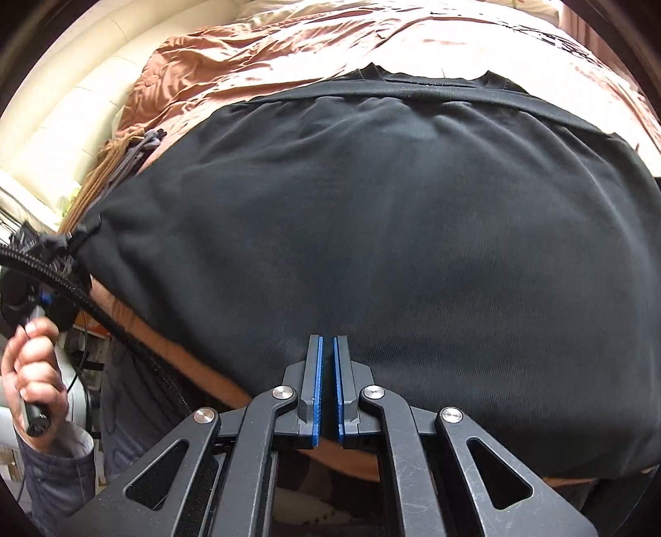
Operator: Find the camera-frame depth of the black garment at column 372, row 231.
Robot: 13.7 centimeters.
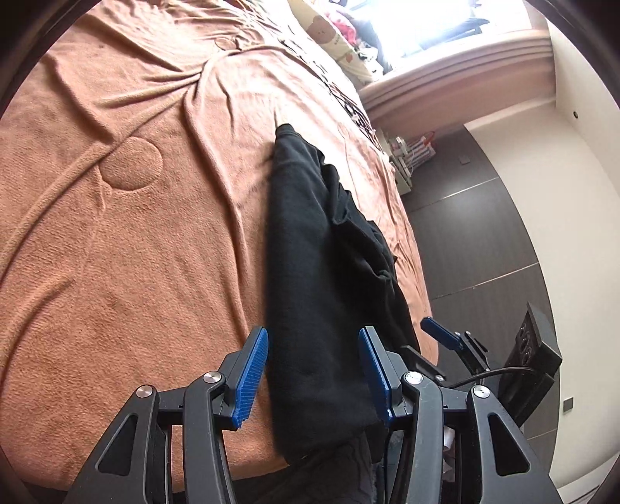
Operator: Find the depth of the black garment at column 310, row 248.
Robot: 23.0 centimeters.
